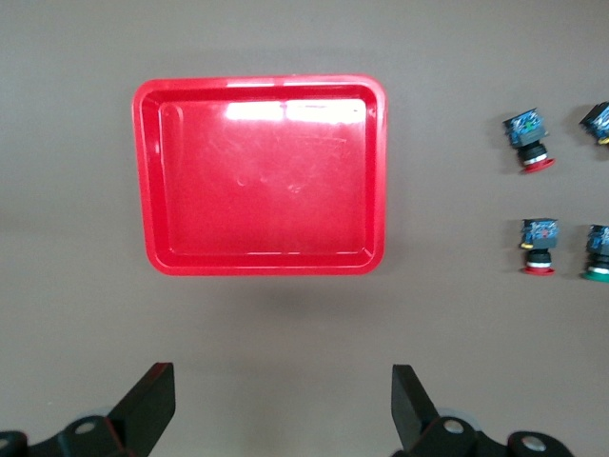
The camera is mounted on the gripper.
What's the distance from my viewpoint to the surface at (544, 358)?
Approximately 22.0 inches
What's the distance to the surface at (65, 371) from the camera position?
Approximately 23.2 inches
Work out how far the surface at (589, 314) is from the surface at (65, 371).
Approximately 32.2 inches
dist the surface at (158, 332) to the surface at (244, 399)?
Approximately 6.8 inches
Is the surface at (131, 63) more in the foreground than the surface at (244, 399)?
Yes
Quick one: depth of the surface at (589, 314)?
Approximately 21.4 inches
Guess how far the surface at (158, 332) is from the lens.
Approximately 22.5 inches
